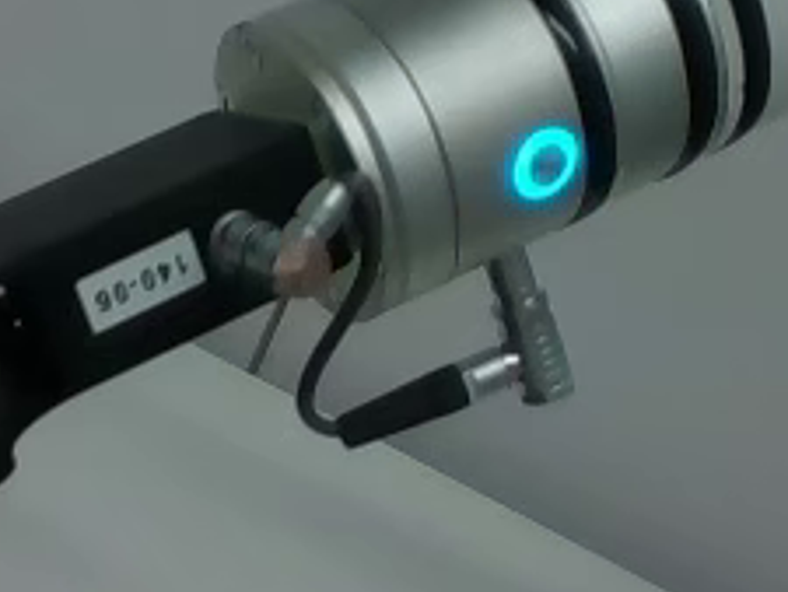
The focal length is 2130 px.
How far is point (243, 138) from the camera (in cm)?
40.4
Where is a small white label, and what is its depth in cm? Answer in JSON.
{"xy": [159, 271], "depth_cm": 38.6}
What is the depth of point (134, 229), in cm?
38.2
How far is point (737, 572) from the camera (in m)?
0.86
